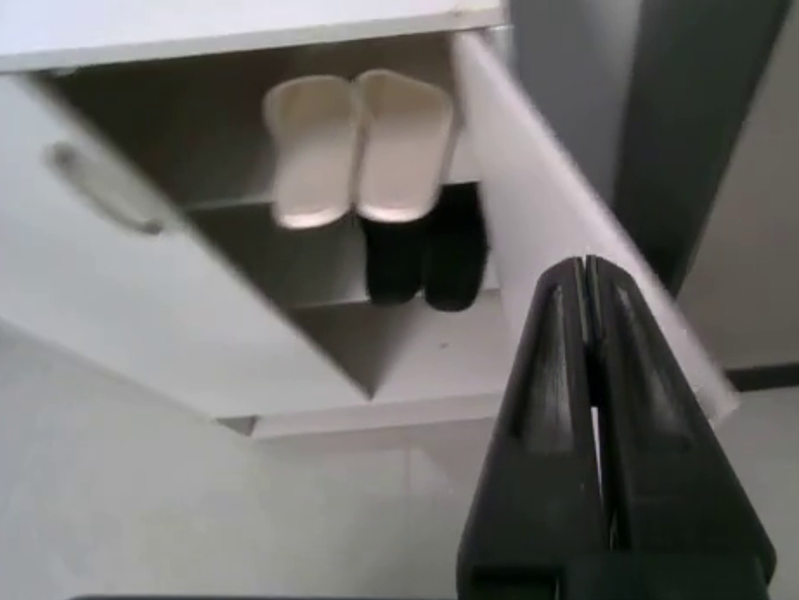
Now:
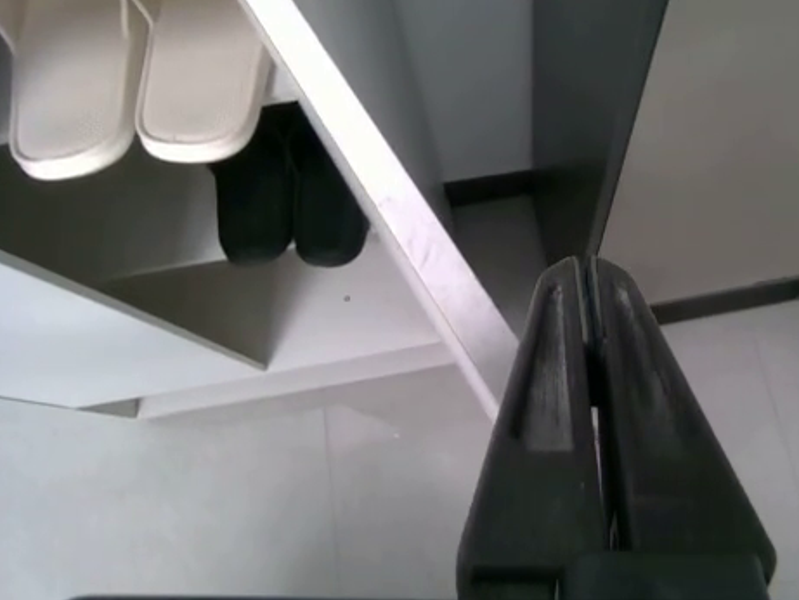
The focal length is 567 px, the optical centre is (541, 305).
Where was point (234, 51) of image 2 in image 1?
[425, 148]
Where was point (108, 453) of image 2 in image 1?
[222, 466]
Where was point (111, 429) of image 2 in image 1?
[228, 446]
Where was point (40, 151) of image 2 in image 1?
[292, 209]
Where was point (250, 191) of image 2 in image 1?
[393, 249]
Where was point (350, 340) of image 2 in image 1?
[445, 382]
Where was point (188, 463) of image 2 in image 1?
[287, 482]
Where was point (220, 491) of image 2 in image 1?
[312, 510]
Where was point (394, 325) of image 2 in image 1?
[483, 371]
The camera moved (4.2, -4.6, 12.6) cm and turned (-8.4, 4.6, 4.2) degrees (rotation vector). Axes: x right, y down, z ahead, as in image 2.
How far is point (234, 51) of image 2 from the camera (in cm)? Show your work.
Same point in image 1: (425, 148)
Lens distortion: small
Without the rotation = (425, 148) rotated by (8.4, -4.6, -4.2) degrees = (354, 61)
Disparity in x = 354 − 234 = 120 px
Pixels from centre = 354 − 541 = -187 px
Depth = (focal length × move right − pixels from centre × move ahead) ÷ disparity = (567 × 4.2 − (-187) × 12.6) ÷ 120 = (2381.4 − (-2356.2)) ÷ 120 = 4737.6 ÷ 120 = 39.5 cm
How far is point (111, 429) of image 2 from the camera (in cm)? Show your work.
Same point in image 1: (228, 446)
Lens distortion: small
Without the rotation = (228, 446) rotated by (8.4, -4.6, -4.2) degrees = (185, 389)
Disparity in x = 185 − 111 = 74 px
Pixels from centre = 185 − 541 = -356 px
Depth = (focal length × move right − pixels from centre × move ahead) ÷ disparity = (567 × 4.2 − (-356) × 12.6) ÷ 74 = (2381.4 − (-4485.6)) ÷ 74 = 6867 ÷ 74 = 92.8 cm
